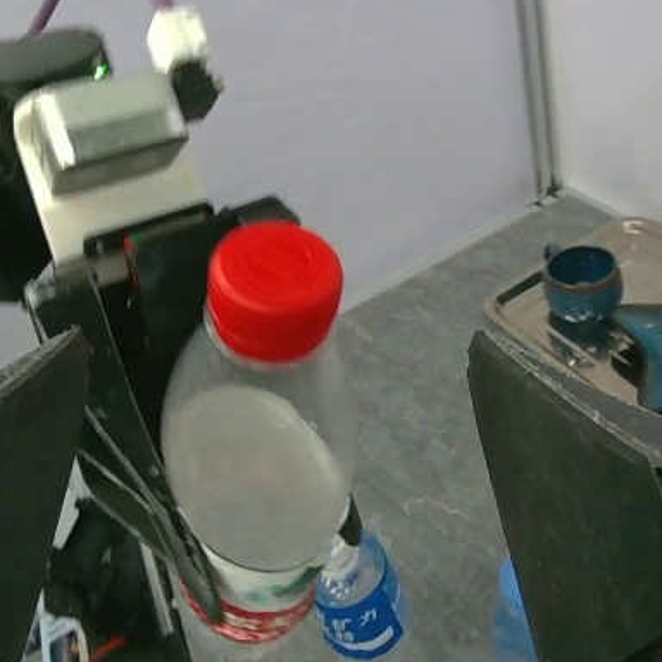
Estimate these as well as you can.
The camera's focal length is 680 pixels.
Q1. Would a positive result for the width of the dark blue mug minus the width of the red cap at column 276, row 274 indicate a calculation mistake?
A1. no

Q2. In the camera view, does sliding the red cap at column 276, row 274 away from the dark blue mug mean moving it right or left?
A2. left

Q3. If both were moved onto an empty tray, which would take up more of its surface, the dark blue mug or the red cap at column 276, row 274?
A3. the dark blue mug

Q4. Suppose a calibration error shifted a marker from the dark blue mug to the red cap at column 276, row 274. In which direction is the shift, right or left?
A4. left

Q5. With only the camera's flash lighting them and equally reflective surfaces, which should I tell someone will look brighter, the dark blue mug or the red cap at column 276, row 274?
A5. the red cap

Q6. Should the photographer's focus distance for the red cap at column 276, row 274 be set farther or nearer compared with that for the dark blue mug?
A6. nearer

